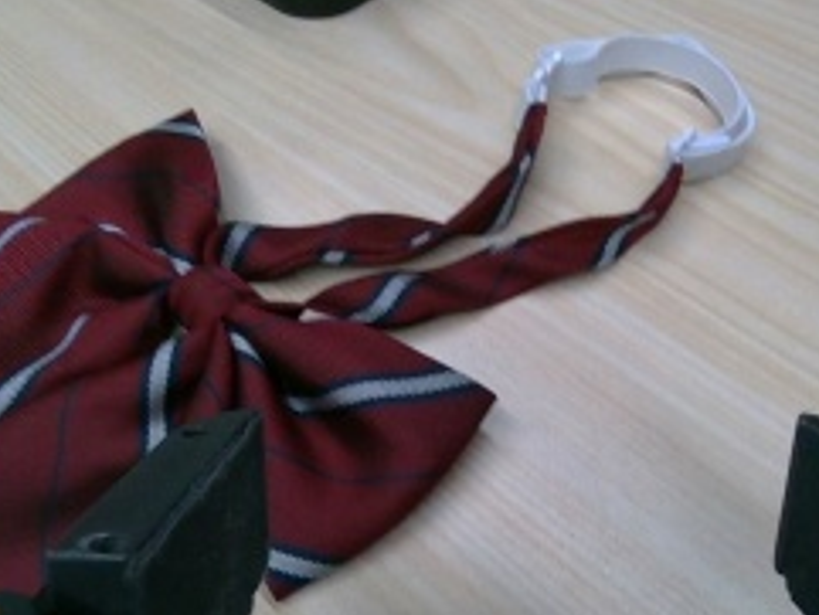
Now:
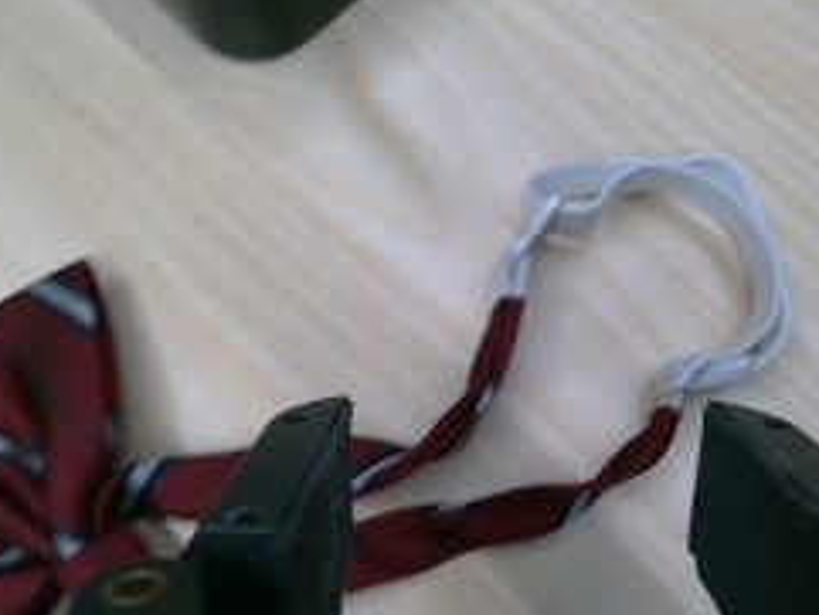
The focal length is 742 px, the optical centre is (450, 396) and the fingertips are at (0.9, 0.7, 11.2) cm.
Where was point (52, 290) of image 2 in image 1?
[168, 127]
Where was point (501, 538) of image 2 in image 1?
[552, 273]
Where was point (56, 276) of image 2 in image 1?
[170, 120]
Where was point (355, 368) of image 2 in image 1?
[411, 185]
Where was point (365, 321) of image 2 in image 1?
[417, 157]
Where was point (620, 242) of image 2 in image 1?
[613, 104]
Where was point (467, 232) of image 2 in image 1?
[493, 103]
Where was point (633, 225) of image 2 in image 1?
[622, 96]
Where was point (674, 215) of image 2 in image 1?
[651, 88]
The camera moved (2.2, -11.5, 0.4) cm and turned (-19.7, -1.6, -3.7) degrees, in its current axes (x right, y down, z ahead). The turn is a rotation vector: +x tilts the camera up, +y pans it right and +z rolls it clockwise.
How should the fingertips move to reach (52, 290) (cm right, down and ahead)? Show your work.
In image 1: (168, 127)
Lens distortion: small
With the camera's turn undone = (168, 127) rotated by (19.7, 1.6, 3.7) degrees = (163, -236)
Disparity in y = -236 − 290 = -526 px
Pixels from centre = -236 − 396 = -632 px
Depth = (focal length × move down − pixels from centre × move ahead) / disparity = (742 × (-11.5) − (-632) × 0.4) / (-526) = (-8533 − (-252.8)) / (-526) = -8280.2 / (-526) = 15.7 cm
Right of the camera = (x − centre x) × depth / focal length = (52 − 450) × 15.7 / 742 = -8.4 cm
Down from the camera = (y − centre y) × depth / focal length = (290 − 396) × 15.7 / 742 = -2.2 cm
From the fingertips = (right, down, depth) − fingertips = (-8.4, -2.2, 15.7) − (0.9, 0.7, 11.2) = (-9.3, -2.9, 4.5) cm
Would the fingertips close on that exact spot? no
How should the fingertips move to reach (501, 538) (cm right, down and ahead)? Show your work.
In image 1: (552, 273)
Lens distortion: small
With the camera's turn undone = (552, 273) rotated by (19.7, 1.6, 3.7) degrees = (606, -9)
Disparity in y = -9 − 538 = -547 px
Pixels from centre = -9 − 396 = -405 px
Depth = (focal length × move down − pixels from centre × move ahead) / disparity = (742 × (-11.5) − (-405) × 0.4) / (-547) = (-8533 − (-162)) / (-547) = -8371 / (-547) = 15.3 cm
Right of the camera = (x − centre x) × depth / focal length = (501 − 450) × 15.3 / 742 = 1.1 cm
Down from the camera = (y − centre y) × depth / focal length = (538 − 396) × 15.3 / 742 = 2.9 cm
From the fingertips = (right, down, depth) − fingertips = (1.1, 2.9, 15.3) − (0.9, 0.7, 11.2) = (0.2, 2.2, 4.1) cm
Would the fingertips close on that exact spot? no
